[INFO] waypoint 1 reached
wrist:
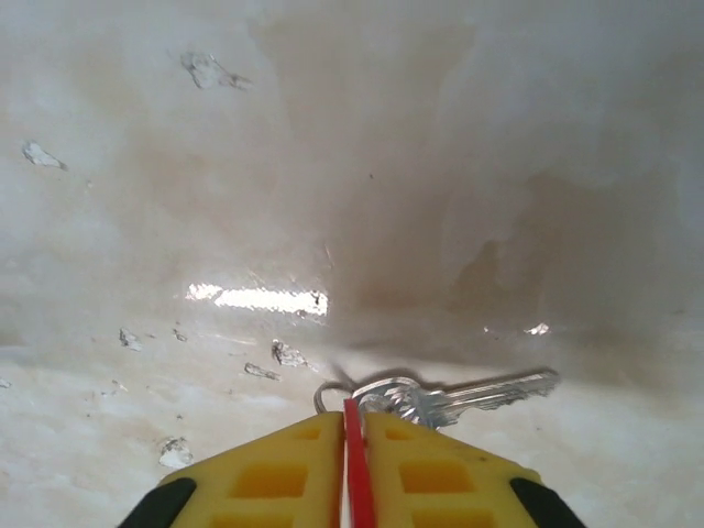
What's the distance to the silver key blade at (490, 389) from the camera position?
The camera depth at the silver key blade at (490, 389) is 0.111 meters.
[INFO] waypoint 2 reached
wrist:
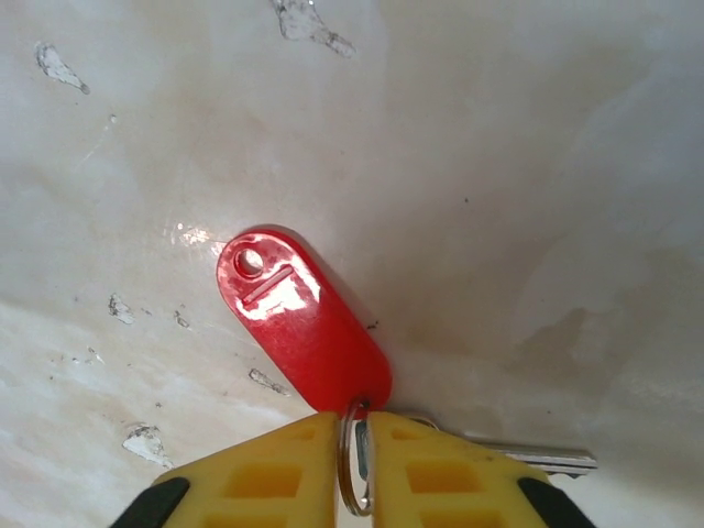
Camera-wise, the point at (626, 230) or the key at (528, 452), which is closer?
In the comparison between the point at (626, 230) and the key at (528, 452), the closer to the camera is the point at (626, 230).
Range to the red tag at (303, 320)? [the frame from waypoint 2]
Relative to the camera, the red tag at (303, 320) sits at a depth of 0.094 meters.
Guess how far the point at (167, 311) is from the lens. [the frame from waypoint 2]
The distance between the lens and the point at (167, 311) is 0.103 meters.
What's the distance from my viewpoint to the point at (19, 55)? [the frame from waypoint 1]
By my estimate, the point at (19, 55) is 0.101 meters from the camera.
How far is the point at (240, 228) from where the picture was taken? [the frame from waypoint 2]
The distance between the lens and the point at (240, 228) is 0.091 meters.
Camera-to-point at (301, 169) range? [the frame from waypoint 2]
Relative to the camera, the point at (301, 169) sits at a depth of 0.084 meters.
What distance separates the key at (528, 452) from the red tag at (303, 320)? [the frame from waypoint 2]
The estimated distance from the red tag at (303, 320) to the key at (528, 452) is 0.059 meters.
